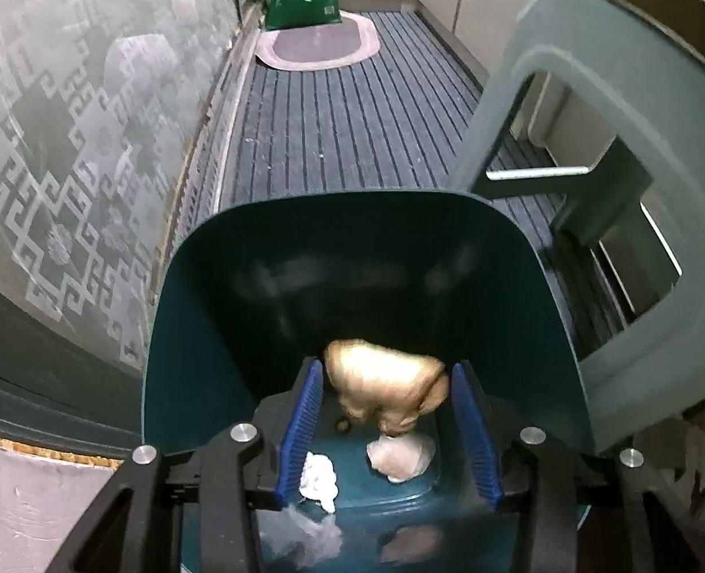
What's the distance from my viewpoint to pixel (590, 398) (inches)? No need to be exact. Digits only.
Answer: 7
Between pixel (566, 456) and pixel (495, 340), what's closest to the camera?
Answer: pixel (566, 456)
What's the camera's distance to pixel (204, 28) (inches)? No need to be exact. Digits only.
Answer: 18
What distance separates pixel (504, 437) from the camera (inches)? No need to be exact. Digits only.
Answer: 3
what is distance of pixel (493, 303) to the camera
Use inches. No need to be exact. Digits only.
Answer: 9
